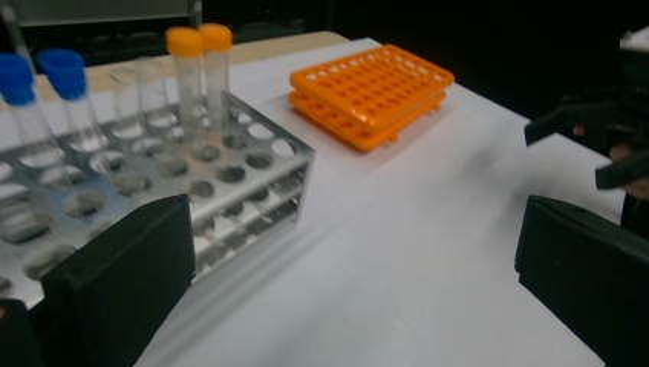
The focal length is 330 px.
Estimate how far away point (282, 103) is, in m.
0.419
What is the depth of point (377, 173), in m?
0.356
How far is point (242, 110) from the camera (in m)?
0.255
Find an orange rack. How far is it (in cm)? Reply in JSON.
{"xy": [363, 94], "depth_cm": 38.0}
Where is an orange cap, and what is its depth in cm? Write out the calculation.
Position in the image: (182, 37)
Edges: (166, 41), (202, 41)
Apparent size = 202 - 166 = 36 px
Physical size ≈ 2.2 cm
Depth = focal length × physical size / apparent size = 330 × 2.2 / 36 = 20.2 cm
